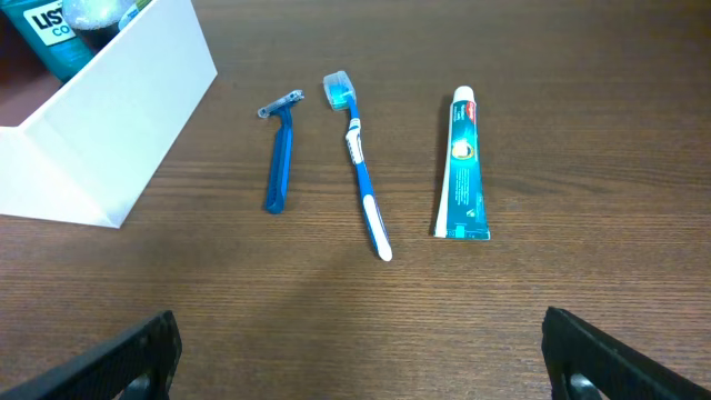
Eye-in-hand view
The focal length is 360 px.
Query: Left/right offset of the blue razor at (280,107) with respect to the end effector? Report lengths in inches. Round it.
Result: Around 3 in to the left.
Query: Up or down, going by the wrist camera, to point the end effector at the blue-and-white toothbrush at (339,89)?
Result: The answer is up.
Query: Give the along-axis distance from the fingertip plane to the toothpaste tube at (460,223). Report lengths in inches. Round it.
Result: 6 in forward.
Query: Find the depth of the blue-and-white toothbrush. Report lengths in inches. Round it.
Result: I'd estimate 13 in.
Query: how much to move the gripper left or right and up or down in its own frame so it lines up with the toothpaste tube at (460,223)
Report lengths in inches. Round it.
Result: It's 3 in to the right and 2 in down in the gripper's frame.
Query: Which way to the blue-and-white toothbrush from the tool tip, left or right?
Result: Should be left.
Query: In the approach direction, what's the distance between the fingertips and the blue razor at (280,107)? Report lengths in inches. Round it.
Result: Approx. 10 in.
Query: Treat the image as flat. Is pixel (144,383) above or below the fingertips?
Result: Pixel (144,383) appears below the fingertips in the image.
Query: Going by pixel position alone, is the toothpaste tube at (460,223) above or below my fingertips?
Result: The toothpaste tube at (460,223) appears above the fingertips in the photo.
